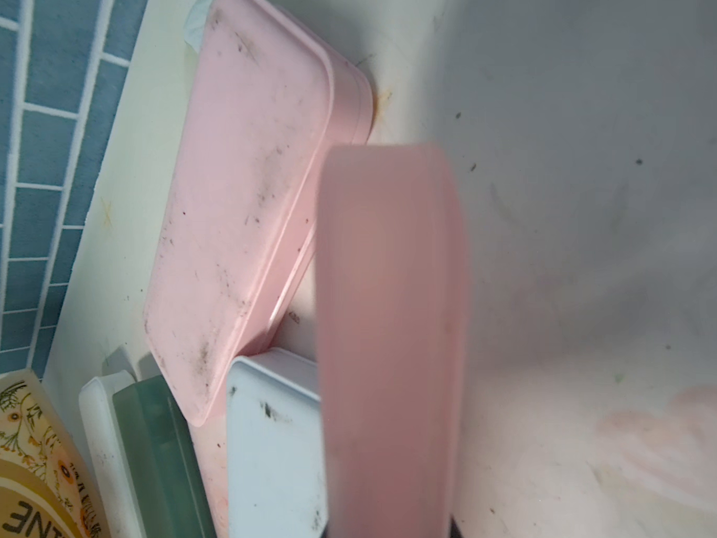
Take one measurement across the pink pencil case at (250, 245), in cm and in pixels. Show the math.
Actual span ≈ 18.0 cm
Edge pixels: (214, 413), (299, 24)
Apparent span = √((299 - 214)² + (413 - 24)²) = 398 px
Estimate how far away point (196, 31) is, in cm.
21.2
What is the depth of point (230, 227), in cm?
16.1
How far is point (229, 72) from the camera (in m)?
0.148
